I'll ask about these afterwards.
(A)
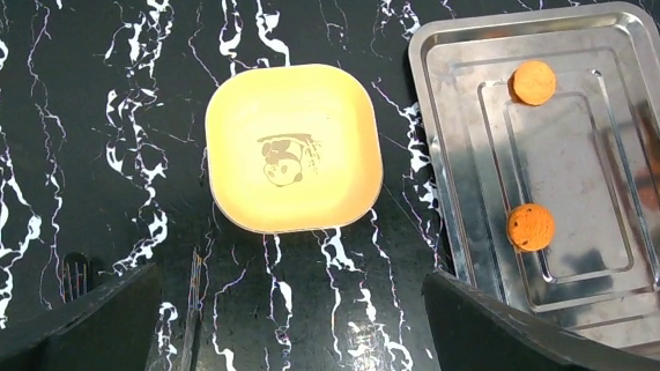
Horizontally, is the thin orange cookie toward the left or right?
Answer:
Right.
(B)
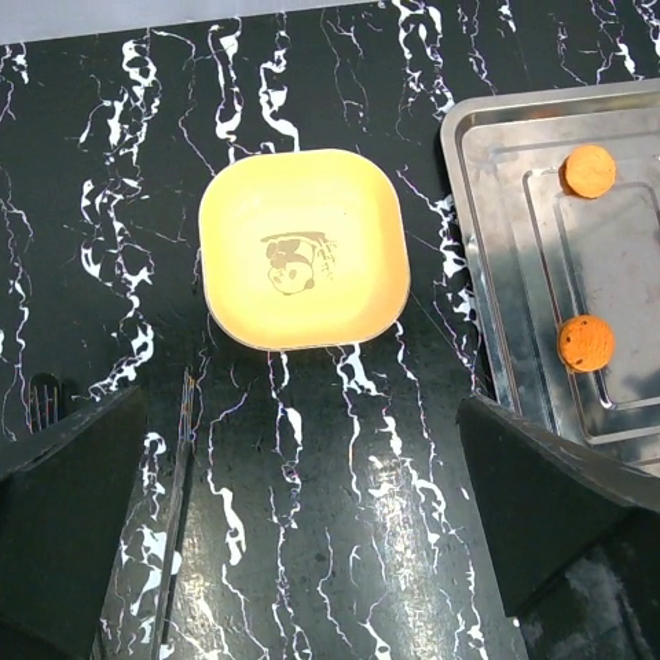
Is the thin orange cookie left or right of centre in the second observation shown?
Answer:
Right.
